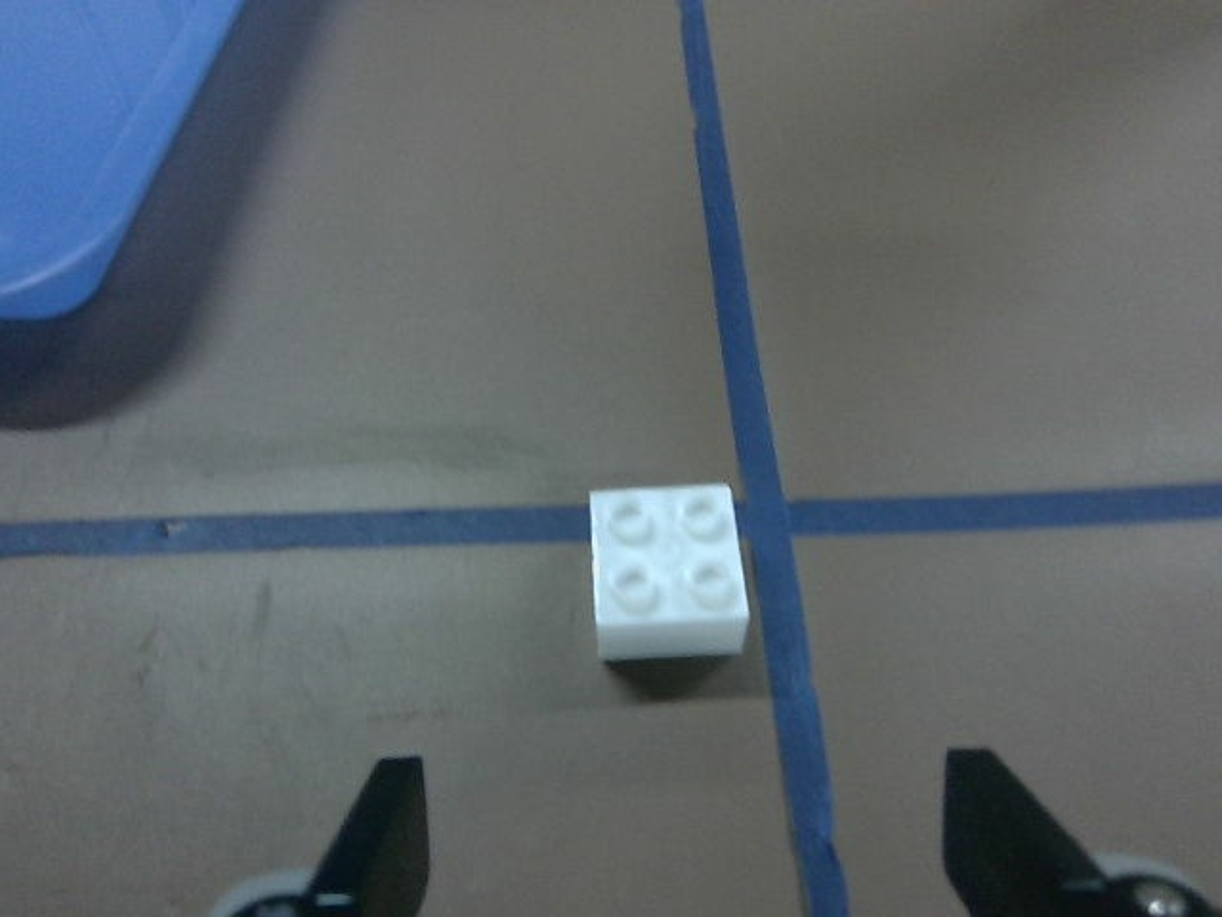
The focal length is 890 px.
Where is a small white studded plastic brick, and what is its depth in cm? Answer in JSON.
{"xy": [669, 562], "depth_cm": 18.8}
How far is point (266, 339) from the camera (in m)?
0.251
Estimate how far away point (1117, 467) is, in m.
0.224
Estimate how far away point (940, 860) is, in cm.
17.4
